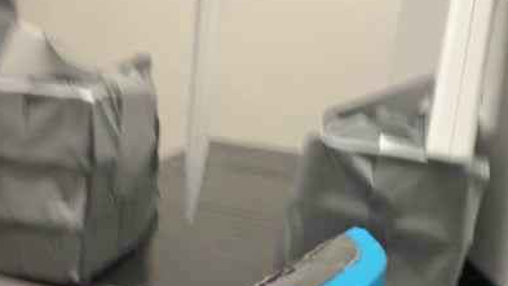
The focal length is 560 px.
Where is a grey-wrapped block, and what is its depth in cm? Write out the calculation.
Position in the image: (38, 170)
Edge pixels: (28, 81), (55, 281)
Apparent span = sqrt((55 - 28)**2 + (281 - 81)**2) = 202 px
True span ~ 11.3 cm
Depth = focal length * true span / apparent span = 560 * 11.3 / 202 = 31.3 cm
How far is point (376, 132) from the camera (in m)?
0.265
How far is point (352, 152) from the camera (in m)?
0.256
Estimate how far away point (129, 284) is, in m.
0.341
